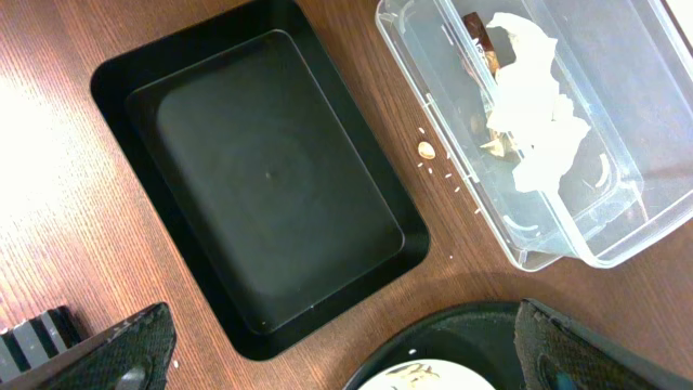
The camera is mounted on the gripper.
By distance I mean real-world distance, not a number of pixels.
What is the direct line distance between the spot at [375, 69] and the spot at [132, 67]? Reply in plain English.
Somewhere around 22.4 centimetres.
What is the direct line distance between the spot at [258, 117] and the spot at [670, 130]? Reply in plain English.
Somewhere around 40.0 centimetres.
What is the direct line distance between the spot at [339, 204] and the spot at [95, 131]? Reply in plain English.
Somewhere around 22.6 centimetres.
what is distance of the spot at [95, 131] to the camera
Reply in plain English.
It's roughly 30.7 centimetres from the lens.
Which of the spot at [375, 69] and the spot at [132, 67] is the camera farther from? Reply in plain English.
Probably the spot at [375, 69].
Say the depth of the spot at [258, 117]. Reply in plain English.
The depth is 33.4 centimetres.
